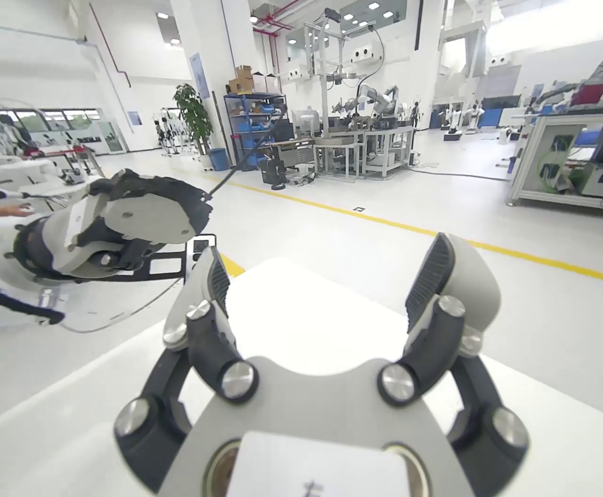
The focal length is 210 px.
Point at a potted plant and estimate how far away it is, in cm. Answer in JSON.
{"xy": [193, 113], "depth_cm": 443.5}
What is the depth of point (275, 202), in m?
3.05
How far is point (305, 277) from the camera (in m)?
0.55
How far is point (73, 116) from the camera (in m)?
4.69
